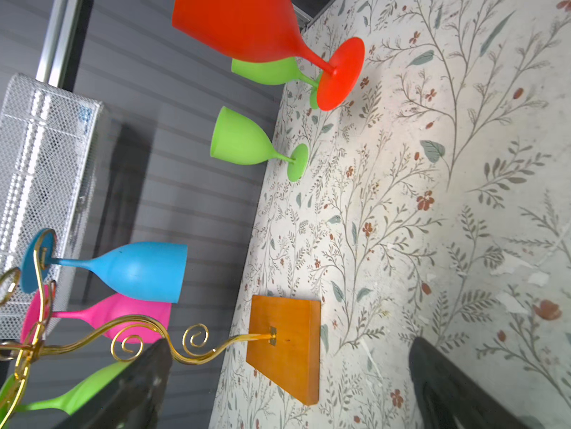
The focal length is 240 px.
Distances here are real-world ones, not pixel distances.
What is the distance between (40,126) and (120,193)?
0.178 m

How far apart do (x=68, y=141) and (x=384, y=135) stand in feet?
1.636

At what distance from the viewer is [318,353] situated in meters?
0.325

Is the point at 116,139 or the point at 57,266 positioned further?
the point at 116,139

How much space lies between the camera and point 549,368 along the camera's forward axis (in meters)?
0.147

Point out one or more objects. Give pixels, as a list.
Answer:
- red wine glass (254, 30)

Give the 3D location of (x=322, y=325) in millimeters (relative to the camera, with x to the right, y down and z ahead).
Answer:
(52, 144, 333)

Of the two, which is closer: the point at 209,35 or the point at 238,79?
the point at 209,35

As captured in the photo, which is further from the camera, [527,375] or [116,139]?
[116,139]

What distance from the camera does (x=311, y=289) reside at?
37.2 cm

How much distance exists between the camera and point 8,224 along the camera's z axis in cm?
38.2

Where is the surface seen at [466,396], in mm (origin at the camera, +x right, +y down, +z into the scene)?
(50, 47, 65)

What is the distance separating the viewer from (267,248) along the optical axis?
0.533 m

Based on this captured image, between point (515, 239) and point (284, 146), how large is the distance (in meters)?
0.454

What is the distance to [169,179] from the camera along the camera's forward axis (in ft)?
1.893

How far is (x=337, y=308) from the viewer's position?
0.315 meters

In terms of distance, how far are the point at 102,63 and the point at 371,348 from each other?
67.8cm

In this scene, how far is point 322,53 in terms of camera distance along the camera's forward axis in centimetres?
48.2
